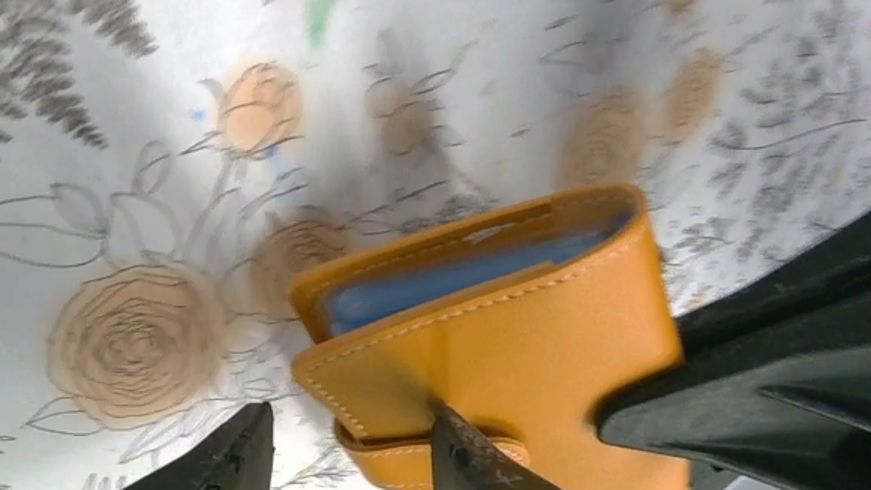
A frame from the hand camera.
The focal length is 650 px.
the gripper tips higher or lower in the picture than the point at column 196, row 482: Higher
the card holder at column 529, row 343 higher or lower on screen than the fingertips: Higher
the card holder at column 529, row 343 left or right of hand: Right
